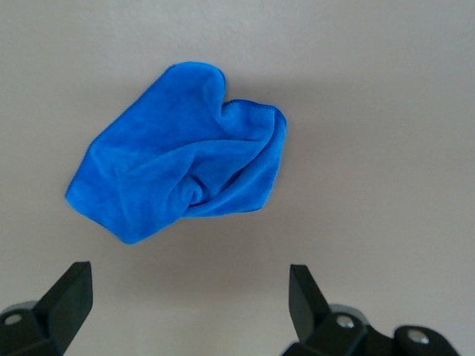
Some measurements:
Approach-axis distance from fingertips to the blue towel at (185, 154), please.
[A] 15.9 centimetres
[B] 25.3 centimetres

B

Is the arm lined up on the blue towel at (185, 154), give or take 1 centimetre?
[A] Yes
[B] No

B

